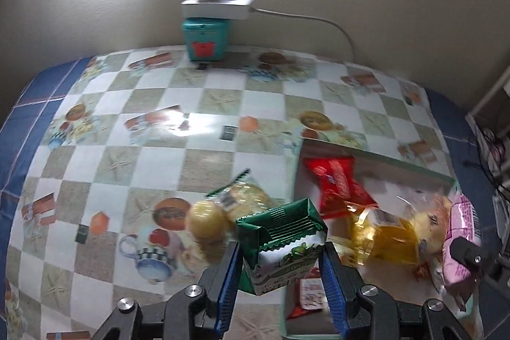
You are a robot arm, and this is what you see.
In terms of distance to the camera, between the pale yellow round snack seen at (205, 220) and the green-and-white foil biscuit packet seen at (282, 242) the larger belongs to the pale yellow round snack.
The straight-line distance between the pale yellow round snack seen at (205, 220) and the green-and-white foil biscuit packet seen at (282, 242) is 12.9 centimeters.
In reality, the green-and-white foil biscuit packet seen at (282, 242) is 4.4 centimeters wide.
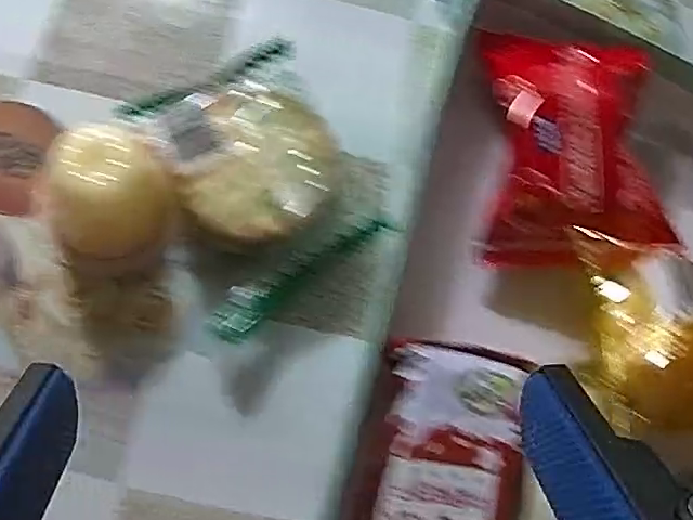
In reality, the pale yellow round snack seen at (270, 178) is 3.5 centimeters wide.
